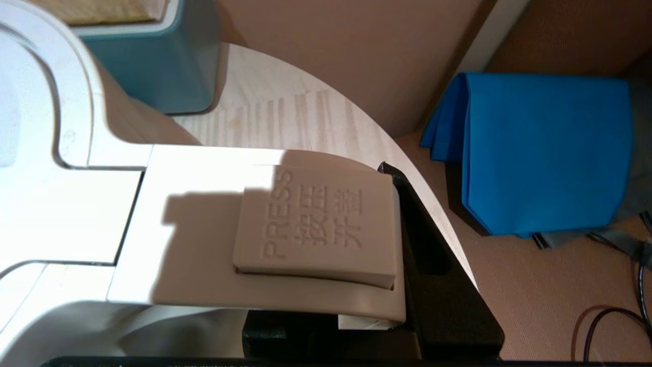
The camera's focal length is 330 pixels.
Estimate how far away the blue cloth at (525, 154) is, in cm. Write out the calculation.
Real span ≈ 24.9 cm
Opposite edges: (523, 236), (527, 75)
Apparent span = √((527 - 523)² + (236 - 75)²) = 161 px
Depth = focal length · real span / apparent span = 330 · 24.9 / 161 = 51.0 cm
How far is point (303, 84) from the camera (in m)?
0.310
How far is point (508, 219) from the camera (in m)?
0.498
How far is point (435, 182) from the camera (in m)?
0.589
